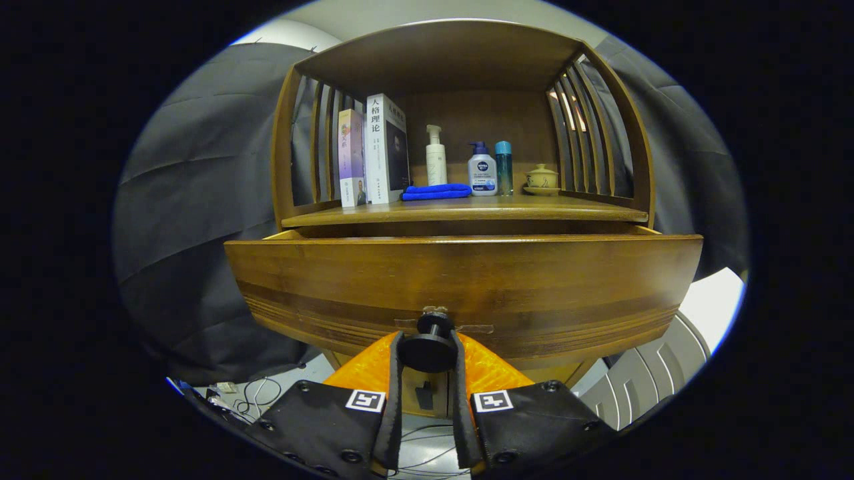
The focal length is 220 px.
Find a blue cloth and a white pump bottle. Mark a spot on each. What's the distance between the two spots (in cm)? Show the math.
Blue cloth: at (455, 191), depth ≈ 41.9 cm
White pump bottle: at (437, 172), depth ≈ 45.6 cm
Difference across the image ≈ 7.1 cm
Depth difference = 45.6 - 41.9 = 3.7 cm
Straight-line distance = sqrt(difference across the image^2 + depth difference^2) = sqrt(7.1^2 + 3.7^2) = 8.0 cm
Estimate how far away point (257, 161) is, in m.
0.614
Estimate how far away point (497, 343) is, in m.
0.155
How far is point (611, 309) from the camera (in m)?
0.129
